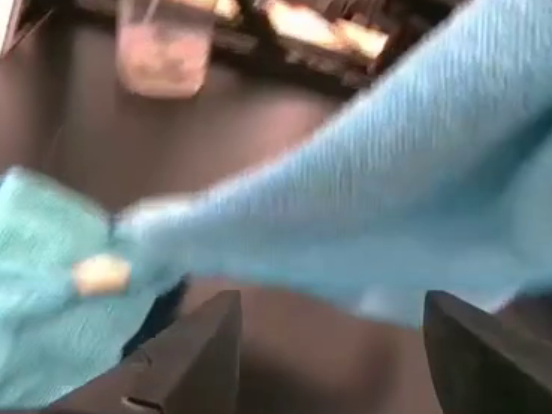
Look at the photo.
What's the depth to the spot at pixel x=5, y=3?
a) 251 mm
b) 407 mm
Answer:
b
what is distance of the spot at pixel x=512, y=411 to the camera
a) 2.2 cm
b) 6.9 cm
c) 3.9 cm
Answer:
b
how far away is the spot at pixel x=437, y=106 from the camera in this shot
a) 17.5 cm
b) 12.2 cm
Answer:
b
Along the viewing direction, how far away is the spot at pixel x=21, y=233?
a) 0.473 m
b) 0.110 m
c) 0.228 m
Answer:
c
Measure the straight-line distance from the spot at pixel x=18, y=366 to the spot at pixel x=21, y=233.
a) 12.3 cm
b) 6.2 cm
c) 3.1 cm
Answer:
b
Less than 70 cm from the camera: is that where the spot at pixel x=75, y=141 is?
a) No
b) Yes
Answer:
b
